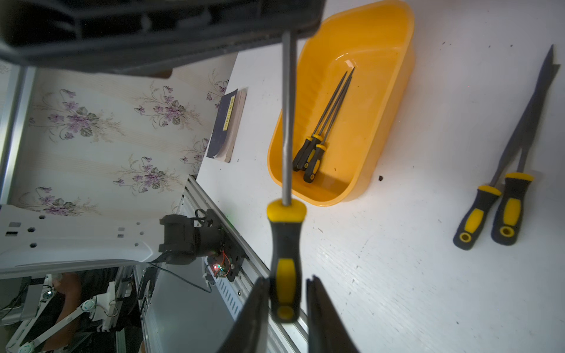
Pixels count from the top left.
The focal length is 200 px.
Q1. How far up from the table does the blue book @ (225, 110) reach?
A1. 2.0 cm

